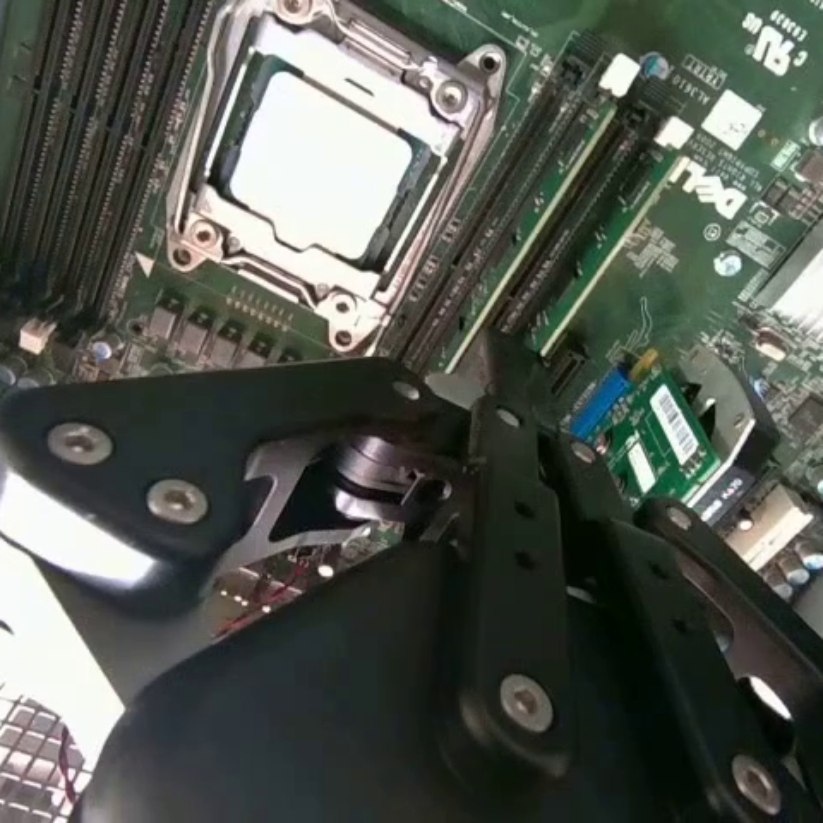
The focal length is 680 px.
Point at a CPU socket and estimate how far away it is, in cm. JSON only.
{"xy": [335, 144], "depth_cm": 18.9}
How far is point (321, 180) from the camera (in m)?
0.194
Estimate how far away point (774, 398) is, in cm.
23.4
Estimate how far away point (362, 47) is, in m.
0.179
